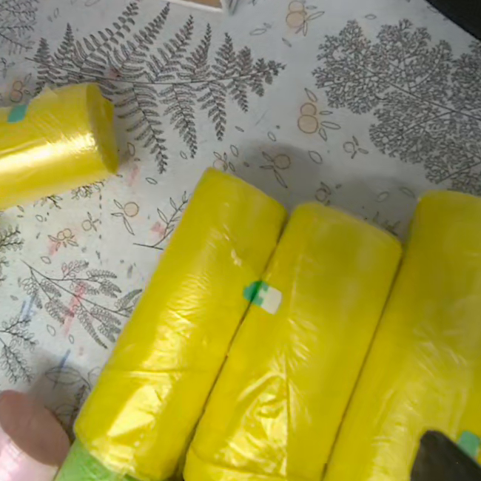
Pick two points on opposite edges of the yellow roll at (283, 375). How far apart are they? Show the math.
Physical span ≈ 5.2 cm
Edges: (227, 356), (348, 399)
Span in the image = sqrt((348 - 227)^2 + (399 - 356)^2) = 128 px
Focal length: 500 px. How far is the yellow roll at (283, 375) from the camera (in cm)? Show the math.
Depth = focal length * physical span / span in the image = 500 * 5.2 / 128 = 20.3 cm
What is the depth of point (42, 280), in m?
0.288
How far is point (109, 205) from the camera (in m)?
0.289
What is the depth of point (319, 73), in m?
0.276
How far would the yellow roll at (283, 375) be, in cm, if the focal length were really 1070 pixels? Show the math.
Depth = focal length * physical span / span in the image = 1070 * 5.2 / 128 = 43.5 cm
